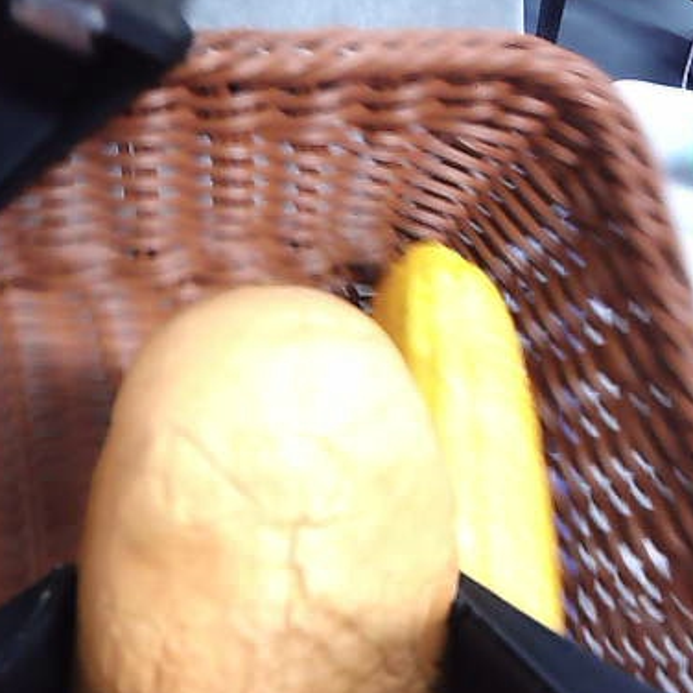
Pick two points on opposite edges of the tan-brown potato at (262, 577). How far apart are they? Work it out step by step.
Physical size ≈ 5.1 cm
Endpoints: (78, 570), (455, 585)
Size in pixels = √((455 − 78)² + (585 − 570)²) = 377 px
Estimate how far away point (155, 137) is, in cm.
20.6
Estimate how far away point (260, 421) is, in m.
0.100
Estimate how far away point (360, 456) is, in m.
0.102
